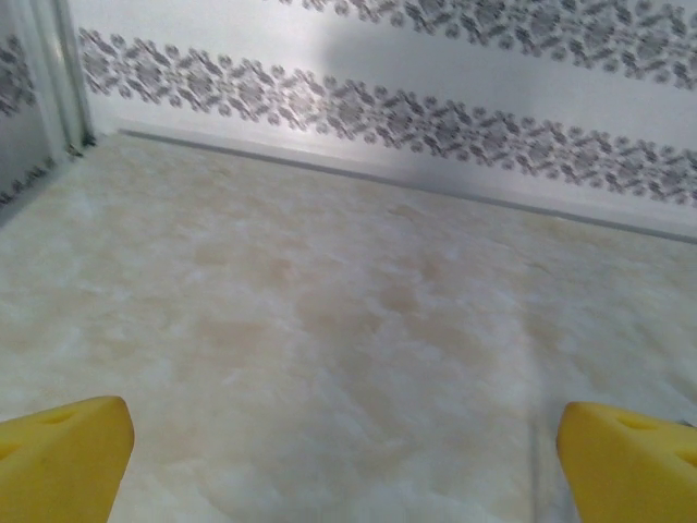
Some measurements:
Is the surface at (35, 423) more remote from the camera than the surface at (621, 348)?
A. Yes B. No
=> B
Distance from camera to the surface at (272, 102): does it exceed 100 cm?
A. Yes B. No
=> B
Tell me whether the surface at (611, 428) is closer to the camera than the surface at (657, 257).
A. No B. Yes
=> B
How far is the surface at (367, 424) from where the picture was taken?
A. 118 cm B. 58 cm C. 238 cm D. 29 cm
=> D
